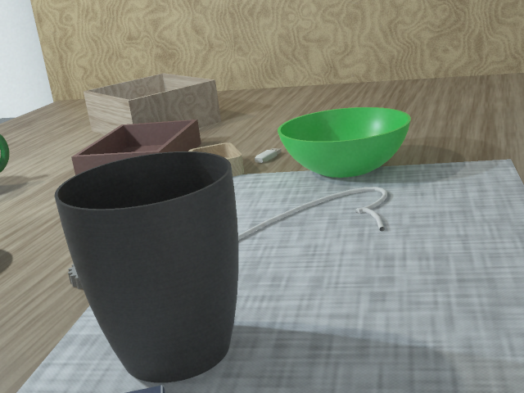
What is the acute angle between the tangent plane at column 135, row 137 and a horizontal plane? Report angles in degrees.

Around 90°.

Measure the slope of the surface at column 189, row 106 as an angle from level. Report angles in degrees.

Around 90°.

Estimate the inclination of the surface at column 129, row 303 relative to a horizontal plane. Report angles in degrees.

Around 83°.

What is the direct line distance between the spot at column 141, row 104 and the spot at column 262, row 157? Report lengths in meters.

Around 0.232 m.

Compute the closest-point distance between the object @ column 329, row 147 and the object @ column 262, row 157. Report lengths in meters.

Around 0.046 m.

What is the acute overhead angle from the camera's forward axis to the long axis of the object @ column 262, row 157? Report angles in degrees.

Around 36°.

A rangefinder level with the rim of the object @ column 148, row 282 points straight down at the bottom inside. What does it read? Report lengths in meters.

Around 0.108 m.

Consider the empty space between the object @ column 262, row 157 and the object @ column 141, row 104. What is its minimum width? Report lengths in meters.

Around 0.203 m.

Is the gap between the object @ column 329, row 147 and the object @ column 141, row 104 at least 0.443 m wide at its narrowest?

No.

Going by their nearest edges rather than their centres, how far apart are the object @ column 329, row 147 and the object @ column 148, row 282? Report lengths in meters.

Around 0.238 m.

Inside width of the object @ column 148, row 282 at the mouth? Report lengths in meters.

Around 0.095 m.

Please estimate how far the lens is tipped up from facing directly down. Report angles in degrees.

Around 70°.

